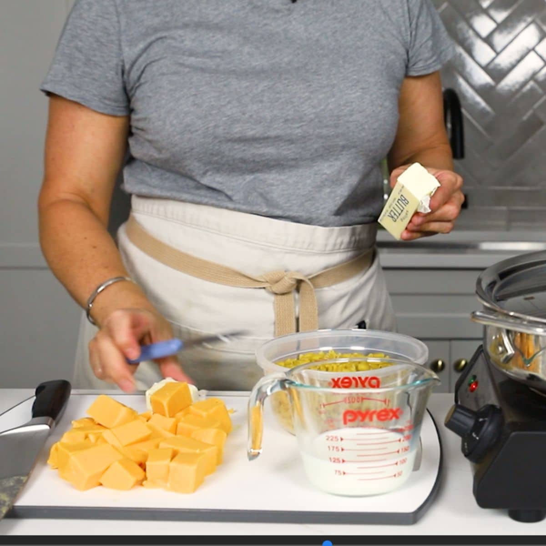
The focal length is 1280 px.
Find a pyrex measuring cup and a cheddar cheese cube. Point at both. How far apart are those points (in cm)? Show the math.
Pyrex measuring cup: at (351, 422), depth ≈ 94.3 cm
Cheddar cheese cube: at (90, 465), depth ≈ 96.7 cm
Offset across the image ≈ 19.9 cm
Depth offset = 96.7 - 94.3 = 2.4 cm
Distance = sqrt(offset across the image^2 + depth offset^2) = sqrt(19.9^2 + 2.4^2) = 20.0 cm
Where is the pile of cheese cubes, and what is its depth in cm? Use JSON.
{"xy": [144, 442], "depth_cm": 99.6}
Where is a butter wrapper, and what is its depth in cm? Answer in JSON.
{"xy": [407, 199], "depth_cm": 114.7}
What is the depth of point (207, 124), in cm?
126.1
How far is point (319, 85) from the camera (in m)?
1.27
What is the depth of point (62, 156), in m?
1.29
